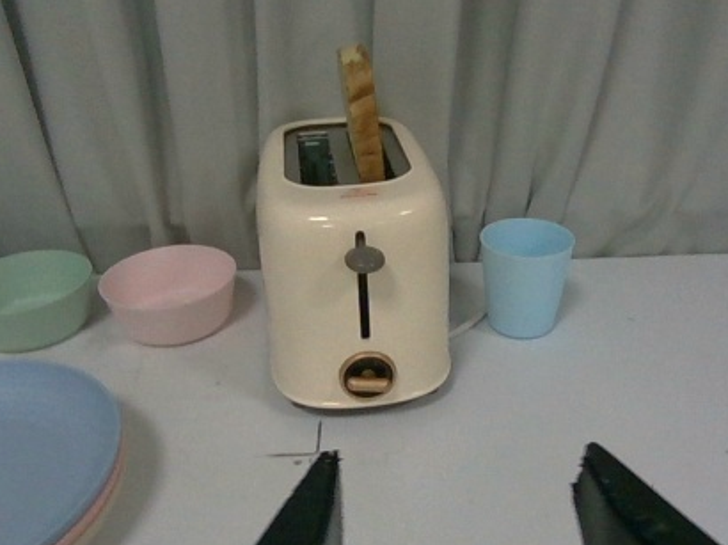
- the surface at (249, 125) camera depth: 24.9 inches
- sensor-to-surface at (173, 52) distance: 22.9 inches
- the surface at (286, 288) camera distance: 18.3 inches
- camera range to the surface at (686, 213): 27.5 inches
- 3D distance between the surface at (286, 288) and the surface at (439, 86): 9.5 inches
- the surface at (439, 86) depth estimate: 23.5 inches
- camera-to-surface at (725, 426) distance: 19.3 inches
